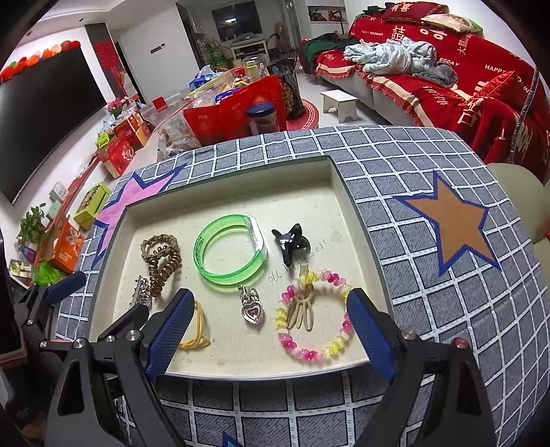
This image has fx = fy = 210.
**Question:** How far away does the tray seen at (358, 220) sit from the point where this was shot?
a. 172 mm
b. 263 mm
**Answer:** a

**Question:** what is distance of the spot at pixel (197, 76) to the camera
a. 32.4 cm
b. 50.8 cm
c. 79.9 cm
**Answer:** c

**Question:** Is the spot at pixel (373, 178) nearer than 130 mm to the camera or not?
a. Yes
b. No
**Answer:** b

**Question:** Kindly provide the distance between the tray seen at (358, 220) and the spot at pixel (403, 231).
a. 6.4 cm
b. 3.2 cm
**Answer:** a

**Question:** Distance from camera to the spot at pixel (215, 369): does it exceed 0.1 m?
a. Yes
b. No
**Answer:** a

